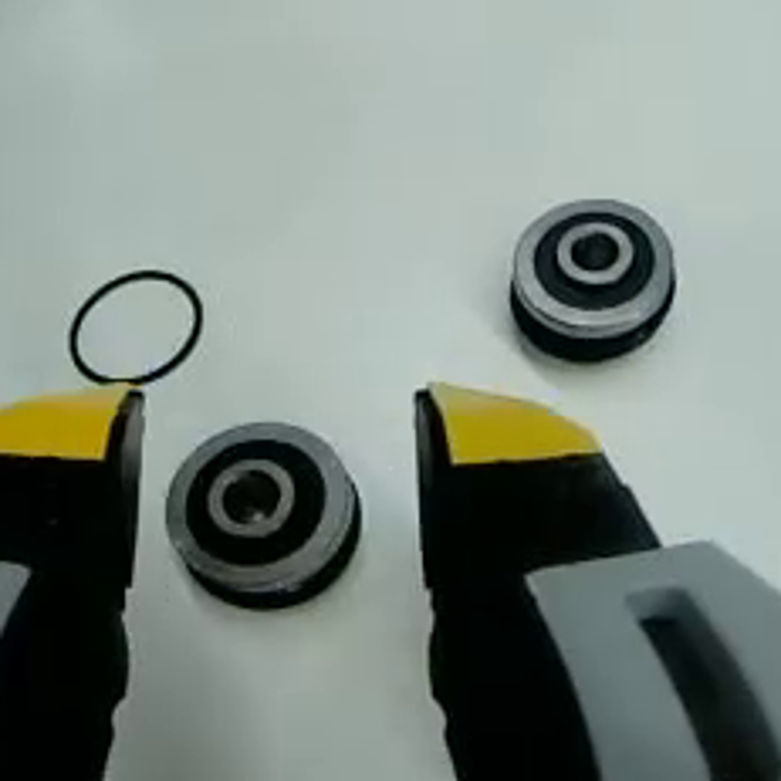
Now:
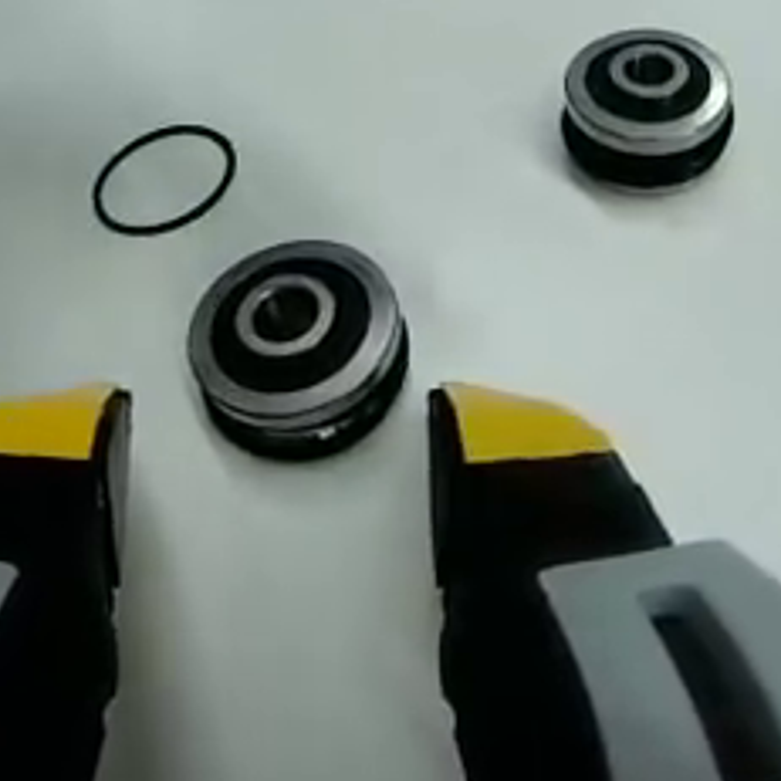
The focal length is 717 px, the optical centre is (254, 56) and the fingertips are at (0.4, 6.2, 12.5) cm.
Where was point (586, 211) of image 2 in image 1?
[535, 382]
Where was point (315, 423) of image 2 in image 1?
[281, 585]
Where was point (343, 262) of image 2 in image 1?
[301, 445]
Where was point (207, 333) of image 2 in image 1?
[183, 505]
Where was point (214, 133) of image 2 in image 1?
[181, 281]
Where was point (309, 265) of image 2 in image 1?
[271, 448]
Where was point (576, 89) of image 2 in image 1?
[524, 267]
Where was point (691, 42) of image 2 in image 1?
[636, 213]
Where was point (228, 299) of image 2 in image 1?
[200, 476]
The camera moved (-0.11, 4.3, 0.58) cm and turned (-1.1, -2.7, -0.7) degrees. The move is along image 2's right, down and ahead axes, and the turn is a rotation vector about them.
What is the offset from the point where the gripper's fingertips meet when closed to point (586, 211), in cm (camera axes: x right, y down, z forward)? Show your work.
In image 1: (535, 382)
Lens distortion: too large to triangulate
Depth ≈ 14.9 cm
Right of the camera ≈ 7.6 cm
Down from the camera ≈ 3.5 cm
From the fingertips = (right, down, depth) - fingertips = (7.6, 3.5, 14.9) - (0.4, 6.2, 12.5) = (7.2, -2.7, 2.4) cm
Would closing now pinch that exact spot? no
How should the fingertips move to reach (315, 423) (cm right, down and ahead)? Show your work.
In image 1: (281, 585)
Lens distortion: too large to triangulate
Depth ≈ 11.5 cm
Right of the camera ≈ 1.1 cm
Down from the camera ≈ 6.5 cm
From the fingertips = (right, down, depth) - fingertips = (1.1, 6.5, 11.5) - (0.4, 6.2, 12.5) = (0.7, 0.3, -1.0) cm
Would closing now pinch that exact spot? yes
